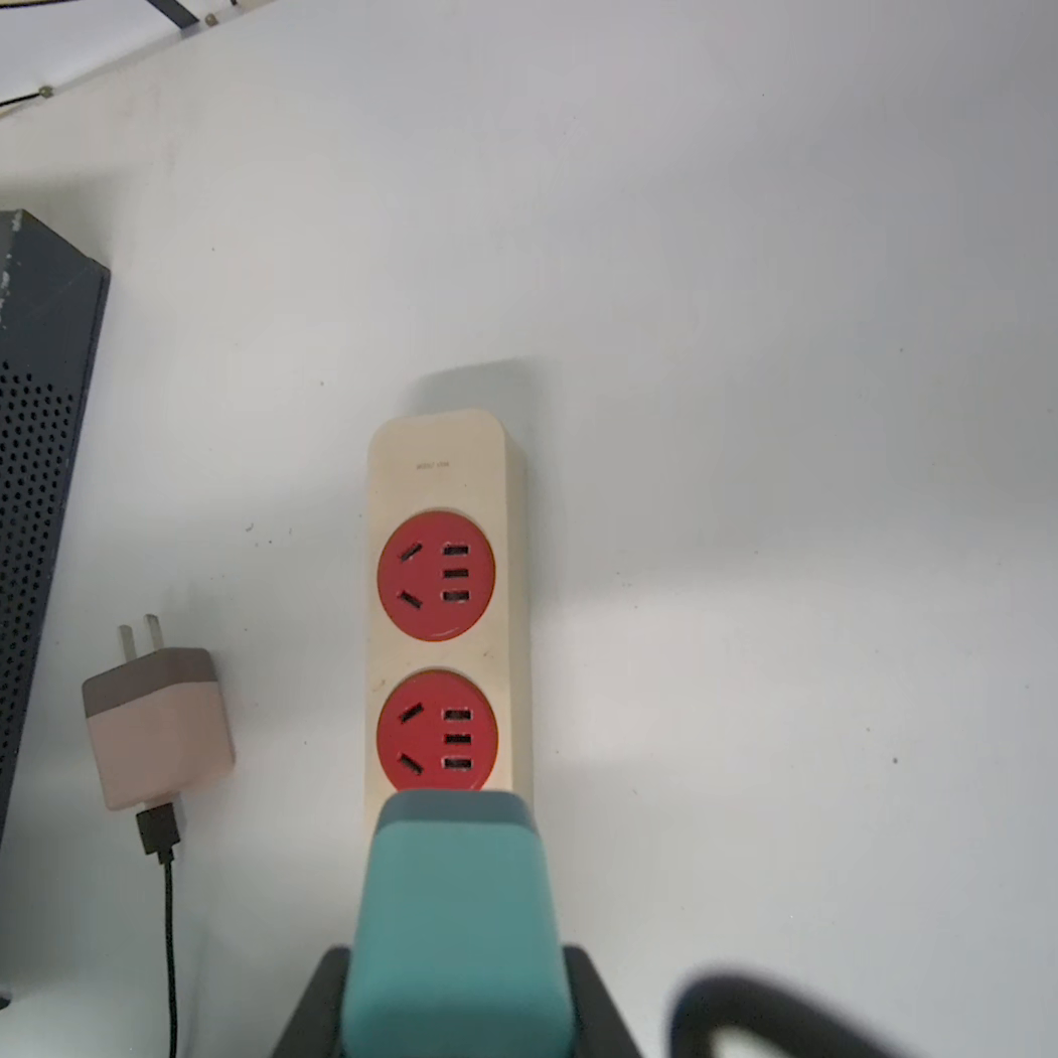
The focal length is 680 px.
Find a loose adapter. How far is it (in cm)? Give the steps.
Position in the image: (158, 733)
Endpoints: (87, 726), (222, 696)
Size in the image = sqrt((222 - 87)^2 + (726 - 696)^2) = 138 px
Physical size ≈ 4.6 cm
Depth = focal length * physical size / size in the image = 680 * 4.6 / 138 = 22.7 cm
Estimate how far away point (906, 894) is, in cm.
18.5
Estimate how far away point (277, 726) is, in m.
0.25
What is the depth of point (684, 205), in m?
0.23
